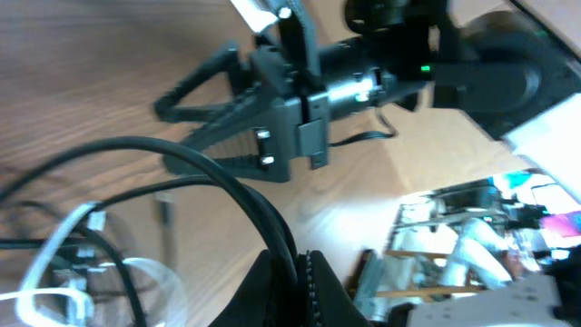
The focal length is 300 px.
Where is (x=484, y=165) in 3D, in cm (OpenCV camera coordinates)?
(52.6, 0.5, 80.4)

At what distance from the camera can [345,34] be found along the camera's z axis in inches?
32.85

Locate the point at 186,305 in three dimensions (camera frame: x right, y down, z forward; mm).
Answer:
(-128, 171, 354)

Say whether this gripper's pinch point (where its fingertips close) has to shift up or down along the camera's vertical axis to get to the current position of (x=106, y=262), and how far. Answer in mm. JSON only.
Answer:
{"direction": "down", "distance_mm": 69}

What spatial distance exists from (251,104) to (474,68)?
0.14 metres

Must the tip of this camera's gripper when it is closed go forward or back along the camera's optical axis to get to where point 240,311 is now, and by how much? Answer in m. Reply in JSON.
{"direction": "back", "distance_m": 0.034}

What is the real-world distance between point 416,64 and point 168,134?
0.32 m

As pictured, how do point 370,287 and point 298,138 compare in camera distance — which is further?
point 370,287

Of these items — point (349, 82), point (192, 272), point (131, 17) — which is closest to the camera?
point (349, 82)

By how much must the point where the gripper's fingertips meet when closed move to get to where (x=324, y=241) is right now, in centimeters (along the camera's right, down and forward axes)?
(6.4, 11.9, 48.7)

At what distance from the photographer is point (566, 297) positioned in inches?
11.08

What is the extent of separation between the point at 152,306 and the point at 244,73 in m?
0.28

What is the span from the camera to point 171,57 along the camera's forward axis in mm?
435

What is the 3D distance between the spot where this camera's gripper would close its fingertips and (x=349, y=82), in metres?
0.14

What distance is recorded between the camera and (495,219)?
2.47 m

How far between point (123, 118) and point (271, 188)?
9.87 inches

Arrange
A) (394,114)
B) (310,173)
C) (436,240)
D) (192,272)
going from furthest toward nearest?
1. (436,240)
2. (394,114)
3. (310,173)
4. (192,272)

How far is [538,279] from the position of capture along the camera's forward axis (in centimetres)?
31.1

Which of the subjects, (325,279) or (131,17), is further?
(131,17)

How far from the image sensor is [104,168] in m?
0.33

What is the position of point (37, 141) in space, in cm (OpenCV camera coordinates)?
(-25.5, -2.3, 29.1)

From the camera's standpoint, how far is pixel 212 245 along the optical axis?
15.80 inches

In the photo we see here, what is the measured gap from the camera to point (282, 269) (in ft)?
0.27

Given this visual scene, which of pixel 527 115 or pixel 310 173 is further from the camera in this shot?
pixel 310 173

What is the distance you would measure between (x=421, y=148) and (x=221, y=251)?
2.260ft

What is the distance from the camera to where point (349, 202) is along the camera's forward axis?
68.7 centimetres

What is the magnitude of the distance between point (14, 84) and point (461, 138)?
0.90 m
